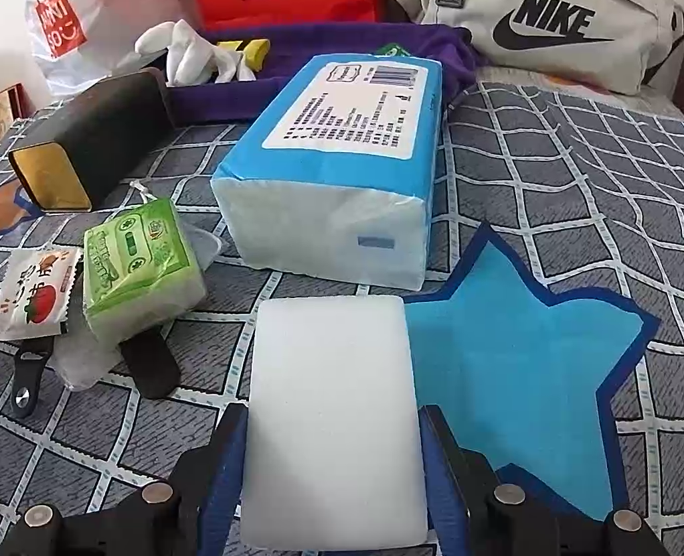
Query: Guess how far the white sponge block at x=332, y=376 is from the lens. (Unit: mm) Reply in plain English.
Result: The distance from the camera to the white sponge block at x=332, y=376 is 118 mm.
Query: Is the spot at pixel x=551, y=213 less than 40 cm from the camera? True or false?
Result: True.
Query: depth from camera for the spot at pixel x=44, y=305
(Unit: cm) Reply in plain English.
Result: Looking through the camera, the spot at pixel x=44, y=305 is about 17.2 cm away.
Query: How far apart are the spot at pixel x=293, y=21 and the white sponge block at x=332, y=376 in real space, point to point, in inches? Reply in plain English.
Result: The distance separating the spot at pixel x=293, y=21 and the white sponge block at x=332, y=376 is roughly 18.5 in.
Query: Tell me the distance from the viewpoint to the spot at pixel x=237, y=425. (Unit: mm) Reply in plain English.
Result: The estimated depth of the spot at pixel x=237, y=425 from the camera is 100 mm.
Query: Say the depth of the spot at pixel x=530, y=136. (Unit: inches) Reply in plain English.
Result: Relative to the camera, the spot at pixel x=530, y=136 sits at a depth of 10.8 in.
